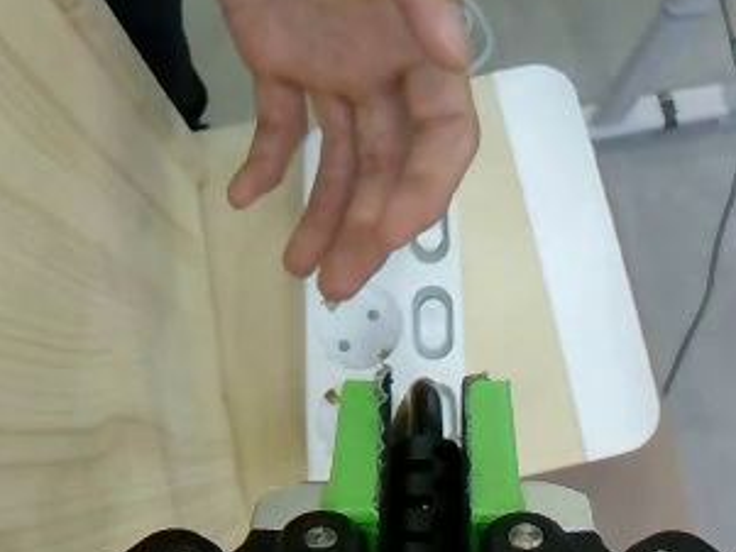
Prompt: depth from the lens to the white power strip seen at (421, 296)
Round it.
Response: Maybe 0.38 m.

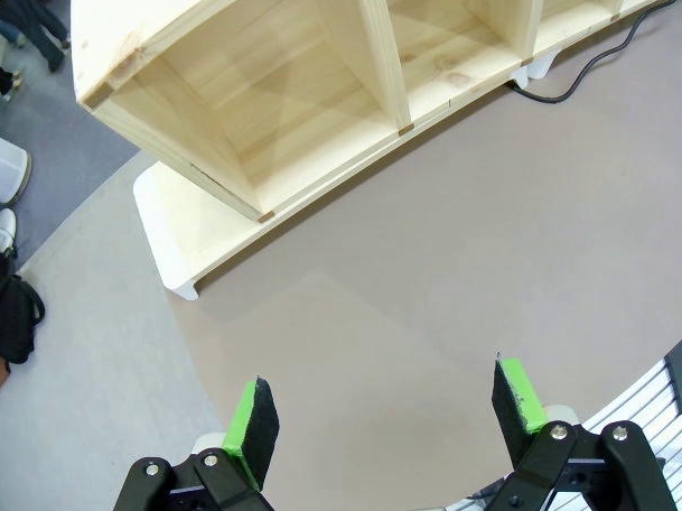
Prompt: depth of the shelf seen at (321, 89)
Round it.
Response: Maybe 0.48 m.

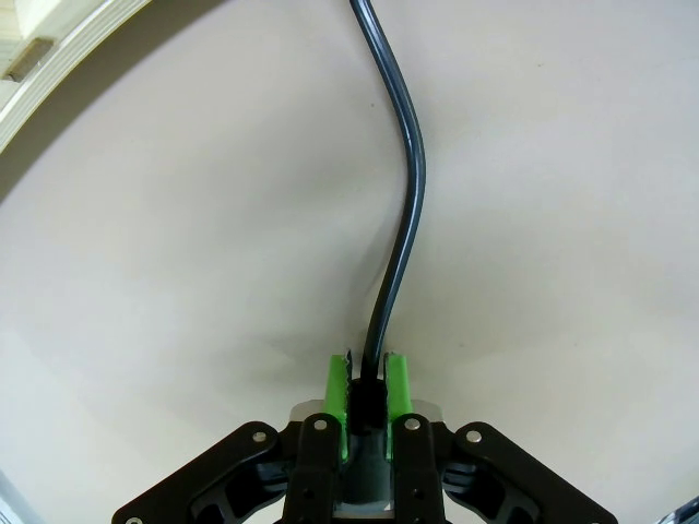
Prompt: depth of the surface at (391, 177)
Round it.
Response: Maybe 0.14 m.

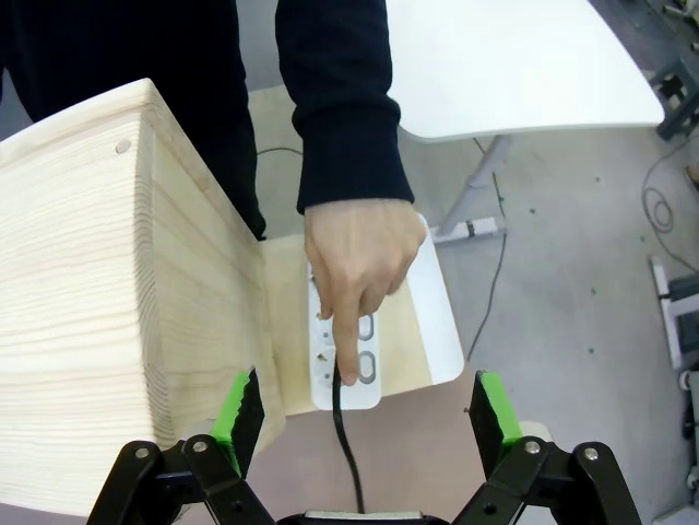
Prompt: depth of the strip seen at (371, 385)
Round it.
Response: Maybe 0.37 m.

